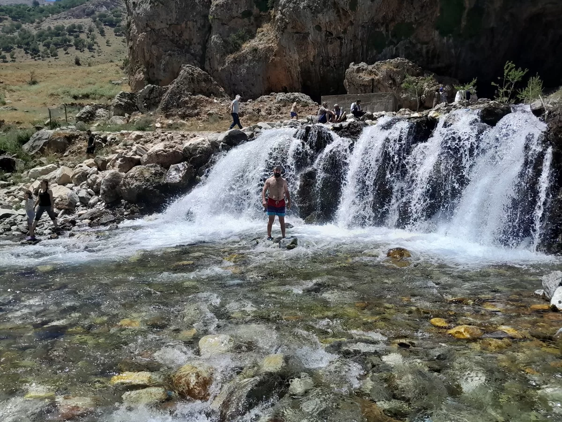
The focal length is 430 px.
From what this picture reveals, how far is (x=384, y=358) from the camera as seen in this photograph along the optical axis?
389 cm

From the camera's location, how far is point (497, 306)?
16.4 ft

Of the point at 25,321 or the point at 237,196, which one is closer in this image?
the point at 25,321

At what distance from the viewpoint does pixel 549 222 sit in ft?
25.6

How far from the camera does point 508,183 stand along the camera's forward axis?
8.52 metres

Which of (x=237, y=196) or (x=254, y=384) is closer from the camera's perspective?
(x=254, y=384)

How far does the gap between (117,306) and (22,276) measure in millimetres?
2455

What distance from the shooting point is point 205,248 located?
27.9 feet

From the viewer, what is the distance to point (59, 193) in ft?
41.1

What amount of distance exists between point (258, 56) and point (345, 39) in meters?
4.59

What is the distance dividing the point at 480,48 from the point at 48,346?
66.5 feet

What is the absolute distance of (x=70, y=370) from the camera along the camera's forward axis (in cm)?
389

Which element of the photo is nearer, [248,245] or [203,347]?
[203,347]

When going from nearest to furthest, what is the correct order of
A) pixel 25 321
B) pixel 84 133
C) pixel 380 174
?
1. pixel 25 321
2. pixel 380 174
3. pixel 84 133

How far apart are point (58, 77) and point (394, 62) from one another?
102ft

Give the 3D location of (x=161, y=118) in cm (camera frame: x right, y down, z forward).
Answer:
(-512, -396, 1861)

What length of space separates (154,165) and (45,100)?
20.8 metres

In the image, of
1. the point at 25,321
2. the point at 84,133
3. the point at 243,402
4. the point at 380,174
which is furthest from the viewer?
the point at 84,133

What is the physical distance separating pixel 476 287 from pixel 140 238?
6.78 m

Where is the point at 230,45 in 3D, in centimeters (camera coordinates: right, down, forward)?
(-270, -889, 2334)

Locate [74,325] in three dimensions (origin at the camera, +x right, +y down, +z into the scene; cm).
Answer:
(-231, 127, 486)

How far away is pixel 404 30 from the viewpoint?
64.5ft

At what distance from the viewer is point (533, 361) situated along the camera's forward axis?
12.1 feet
